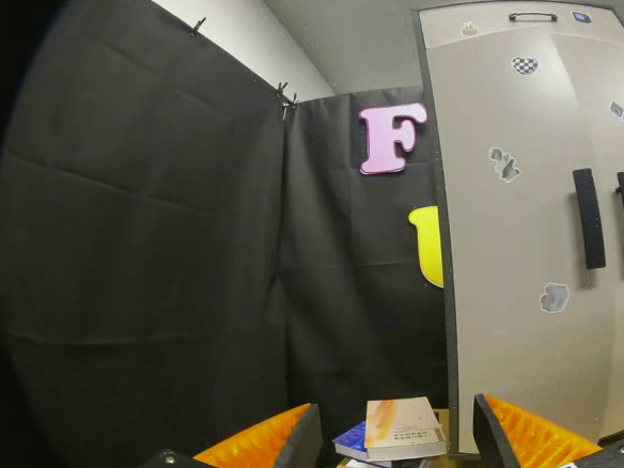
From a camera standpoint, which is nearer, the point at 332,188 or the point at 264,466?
the point at 264,466

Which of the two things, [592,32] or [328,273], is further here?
[328,273]

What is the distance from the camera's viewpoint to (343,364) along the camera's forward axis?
1.284 meters

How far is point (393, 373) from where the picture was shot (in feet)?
3.938

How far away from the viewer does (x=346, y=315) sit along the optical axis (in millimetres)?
1305

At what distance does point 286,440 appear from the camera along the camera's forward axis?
0.390ft

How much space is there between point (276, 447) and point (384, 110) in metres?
1.514

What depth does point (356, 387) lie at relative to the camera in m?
1.250

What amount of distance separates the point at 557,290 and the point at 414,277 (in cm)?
79.4

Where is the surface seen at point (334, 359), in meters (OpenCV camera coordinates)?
(0.075, 0.578, 1.300)

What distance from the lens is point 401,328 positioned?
1214 mm

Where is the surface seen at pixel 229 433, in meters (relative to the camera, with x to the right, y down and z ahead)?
(-0.340, 0.792, 1.006)

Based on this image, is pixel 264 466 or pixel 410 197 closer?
pixel 264 466

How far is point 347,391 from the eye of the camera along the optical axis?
1261 mm

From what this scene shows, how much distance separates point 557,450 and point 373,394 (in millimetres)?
1320

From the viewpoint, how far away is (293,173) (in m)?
1.504

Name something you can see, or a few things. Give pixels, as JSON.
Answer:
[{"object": "shoe cabinet", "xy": [568, 224]}]

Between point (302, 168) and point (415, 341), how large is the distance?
3.115 ft
